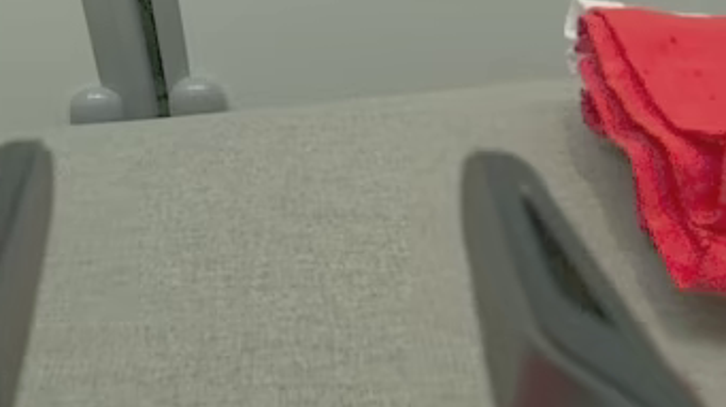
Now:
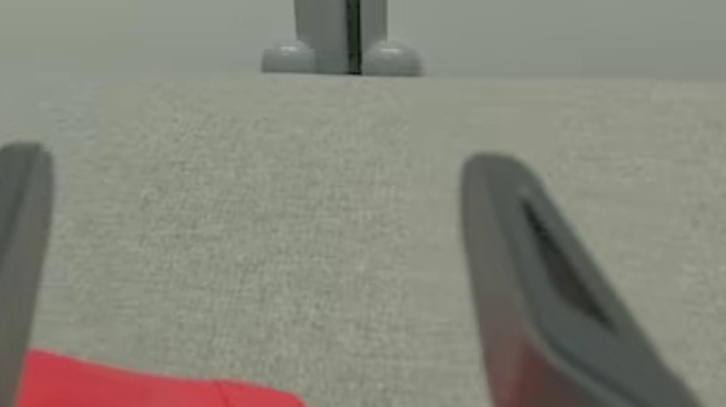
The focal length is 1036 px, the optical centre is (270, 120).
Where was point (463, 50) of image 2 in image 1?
[261, 79]
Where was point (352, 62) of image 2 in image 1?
[158, 104]
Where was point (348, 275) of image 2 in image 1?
[80, 331]
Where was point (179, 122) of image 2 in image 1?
out of view
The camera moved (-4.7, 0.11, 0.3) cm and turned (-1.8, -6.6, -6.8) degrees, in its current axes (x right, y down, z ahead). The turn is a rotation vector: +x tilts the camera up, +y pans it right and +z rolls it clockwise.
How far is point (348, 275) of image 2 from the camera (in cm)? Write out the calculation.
In image 1: (80, 331)
Lens distortion: small
Corrected for the turn = (80, 331) rotated by (1.8, 6.6, 6.8) degrees = (181, 278)
Parallax in x = 181 - 348 = -167 px
Pixels from centre = 181 - 270 = -89 px
Depth = (focal length * move right - pixels from centre * move ahead) / parallax = (1036 * (-4.7) - (-89) * 0.3) / (-167) = (-4869.2 - (-26.7)) / (-167) = -4842.5 / (-167) = 29.0 cm
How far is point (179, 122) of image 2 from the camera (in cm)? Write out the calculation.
In image 1: out of view, so can't triangulate
Depth by eye: about 38.6 cm
